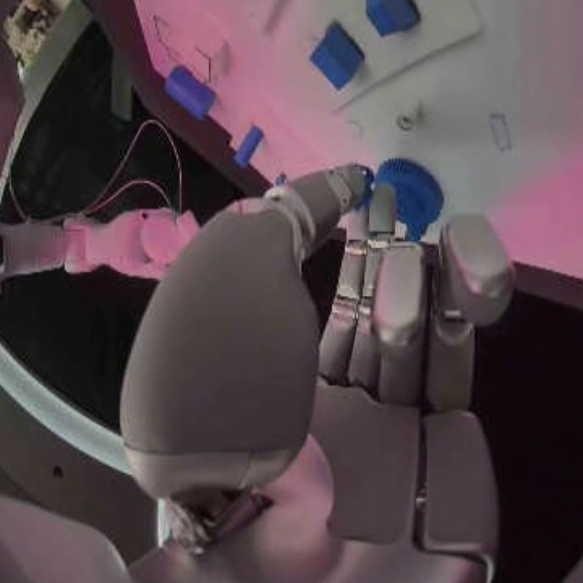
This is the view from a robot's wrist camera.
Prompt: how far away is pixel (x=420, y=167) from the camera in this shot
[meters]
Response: It's about 0.129 m away.

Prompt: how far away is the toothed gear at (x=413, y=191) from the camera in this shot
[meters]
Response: It's about 0.139 m away.

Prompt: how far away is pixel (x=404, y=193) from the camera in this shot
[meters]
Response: It's about 0.143 m away.

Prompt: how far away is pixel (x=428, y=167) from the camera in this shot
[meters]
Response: It's about 0.125 m away.

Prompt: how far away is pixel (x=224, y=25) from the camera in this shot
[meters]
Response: It's about 0.110 m away.

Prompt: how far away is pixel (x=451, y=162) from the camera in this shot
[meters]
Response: It's about 0.108 m away.

